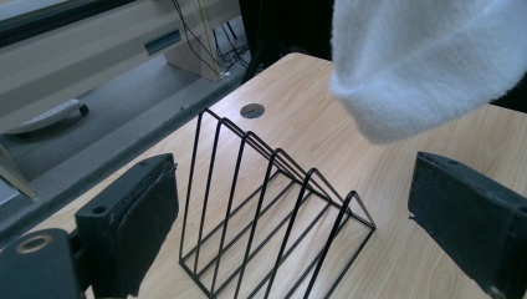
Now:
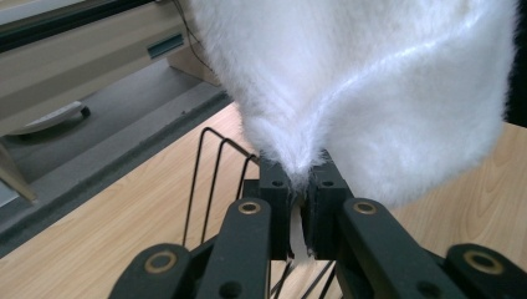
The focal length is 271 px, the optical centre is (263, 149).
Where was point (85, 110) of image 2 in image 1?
[83, 108]
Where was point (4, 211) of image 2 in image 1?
[5, 208]
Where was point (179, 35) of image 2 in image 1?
[176, 31]
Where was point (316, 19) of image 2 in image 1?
out of view
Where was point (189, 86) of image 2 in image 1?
[187, 82]
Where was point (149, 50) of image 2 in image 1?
[147, 46]
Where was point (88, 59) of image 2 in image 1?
[86, 55]
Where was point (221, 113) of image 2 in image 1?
[219, 104]
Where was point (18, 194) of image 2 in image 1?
[18, 192]
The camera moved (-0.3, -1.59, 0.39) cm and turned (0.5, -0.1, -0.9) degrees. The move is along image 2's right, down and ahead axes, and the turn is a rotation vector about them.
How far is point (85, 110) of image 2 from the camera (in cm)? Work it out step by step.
Same point in image 1: (83, 108)
Lens distortion: small
With the camera's turn undone = (83, 108) rotated by (-0.5, 0.1, 0.9) degrees = (85, 108)
Disparity in y = 108 - 110 = -2 px, too small to triangulate
Estimated depth ~ 164.2 cm
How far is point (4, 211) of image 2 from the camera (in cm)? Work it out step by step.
Same point in image 1: (5, 208)
Lens distortion: small
With the camera's turn undone = (5, 208) rotated by (-0.5, 0.1, 0.9) degrees = (5, 206)
Disparity in y = 206 - 211 = -5 px, too small to triangulate
Estimated depth ~ 114.8 cm
